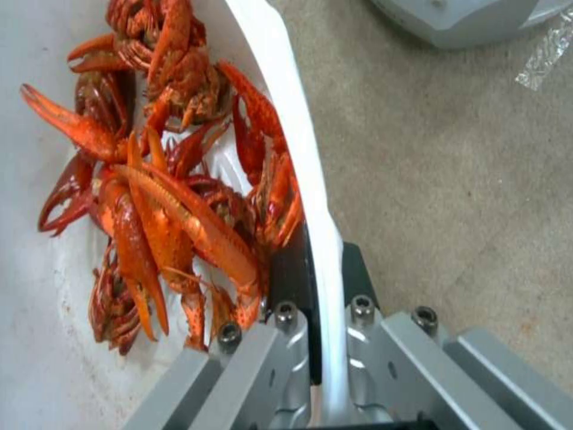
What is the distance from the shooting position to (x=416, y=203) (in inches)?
25.93

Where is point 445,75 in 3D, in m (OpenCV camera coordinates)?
(0.342, -0.226, 0.625)

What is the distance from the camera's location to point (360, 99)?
26.89 inches

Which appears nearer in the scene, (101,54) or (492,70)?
(101,54)

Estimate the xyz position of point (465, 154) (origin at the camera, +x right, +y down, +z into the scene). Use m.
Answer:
(0.384, -0.097, 0.622)

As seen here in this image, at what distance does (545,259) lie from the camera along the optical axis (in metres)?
0.593

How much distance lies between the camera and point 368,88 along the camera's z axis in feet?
2.218

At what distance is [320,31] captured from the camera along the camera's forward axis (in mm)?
703

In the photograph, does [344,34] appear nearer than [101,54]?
No

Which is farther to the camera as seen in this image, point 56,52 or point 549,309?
point 549,309

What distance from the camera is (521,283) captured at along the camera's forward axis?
60.6 cm

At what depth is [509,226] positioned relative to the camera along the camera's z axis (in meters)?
0.606

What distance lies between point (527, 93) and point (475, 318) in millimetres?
367

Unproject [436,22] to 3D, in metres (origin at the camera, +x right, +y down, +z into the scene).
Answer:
(0.269, -0.259, 0.519)

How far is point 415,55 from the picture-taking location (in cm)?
64.0

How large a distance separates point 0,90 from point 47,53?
0.030m

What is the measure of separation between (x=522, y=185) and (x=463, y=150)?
4.90 inches

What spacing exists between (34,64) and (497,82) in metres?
0.738

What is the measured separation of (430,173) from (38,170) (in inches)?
26.25

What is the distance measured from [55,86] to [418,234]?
662 mm

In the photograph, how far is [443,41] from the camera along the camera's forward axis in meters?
0.559
